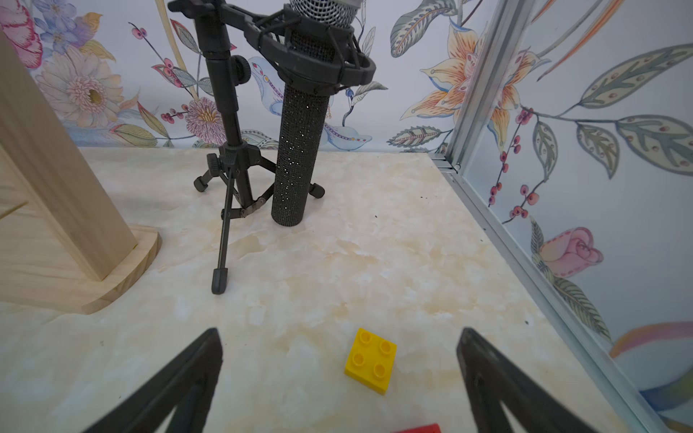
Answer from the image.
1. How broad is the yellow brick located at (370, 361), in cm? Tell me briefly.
I'd estimate 3.3 cm.
